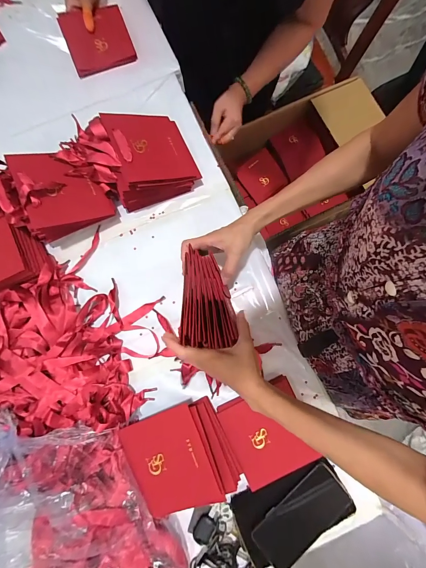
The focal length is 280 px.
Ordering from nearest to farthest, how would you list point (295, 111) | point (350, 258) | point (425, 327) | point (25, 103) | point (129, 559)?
point (425, 327)
point (350, 258)
point (129, 559)
point (25, 103)
point (295, 111)

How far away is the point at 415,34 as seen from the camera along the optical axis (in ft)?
5.070

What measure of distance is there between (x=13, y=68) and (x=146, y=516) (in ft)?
3.201

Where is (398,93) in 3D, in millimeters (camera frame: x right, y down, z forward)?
(658, -673, 957)

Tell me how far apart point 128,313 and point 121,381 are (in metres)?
0.129

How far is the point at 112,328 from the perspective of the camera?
0.536m

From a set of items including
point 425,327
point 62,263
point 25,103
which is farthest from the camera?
point 25,103

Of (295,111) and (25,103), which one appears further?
(295,111)

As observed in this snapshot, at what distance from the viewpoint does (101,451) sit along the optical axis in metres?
0.448

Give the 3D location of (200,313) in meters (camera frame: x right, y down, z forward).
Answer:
(-0.018, 0.045, 0.413)

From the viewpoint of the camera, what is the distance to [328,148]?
933mm

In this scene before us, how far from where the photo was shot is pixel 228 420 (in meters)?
0.491

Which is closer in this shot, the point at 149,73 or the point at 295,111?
the point at 149,73

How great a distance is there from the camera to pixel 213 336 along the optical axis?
0.410m

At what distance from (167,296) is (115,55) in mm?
585

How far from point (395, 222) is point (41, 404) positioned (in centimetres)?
57.1

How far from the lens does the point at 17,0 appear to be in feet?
2.337

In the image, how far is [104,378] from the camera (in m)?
0.509

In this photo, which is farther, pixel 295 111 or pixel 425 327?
pixel 295 111

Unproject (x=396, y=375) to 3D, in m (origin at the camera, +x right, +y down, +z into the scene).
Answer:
(0.170, 0.085, 0.250)

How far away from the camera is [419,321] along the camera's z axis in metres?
0.202

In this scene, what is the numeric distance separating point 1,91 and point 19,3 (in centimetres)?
26.2

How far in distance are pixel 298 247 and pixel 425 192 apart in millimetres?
344
